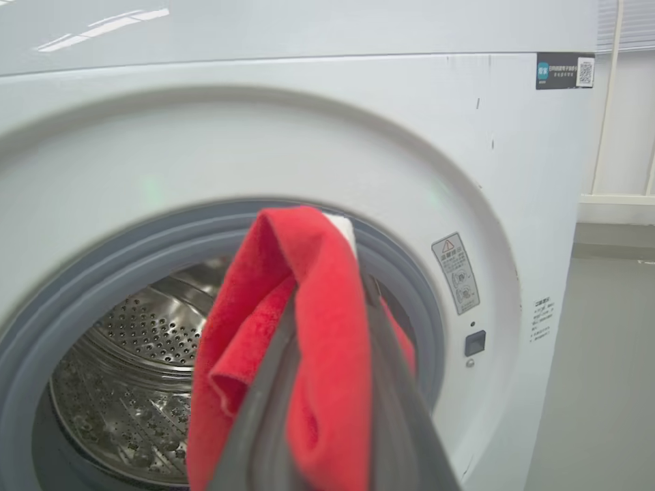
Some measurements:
Operator: Estimate the real-world distance between point (x=556, y=473) and point (x=93, y=159). A rough figure will do.
Robot: About 885 millimeters.
Operator: How far off is point (x=595, y=352) from whoever took this picture? A rough figure will do.
Robot: About 901 millimeters.
Operator: Which is the far one, point (x=587, y=279) or point (x=190, y=185)?
Robot: Point (x=587, y=279).
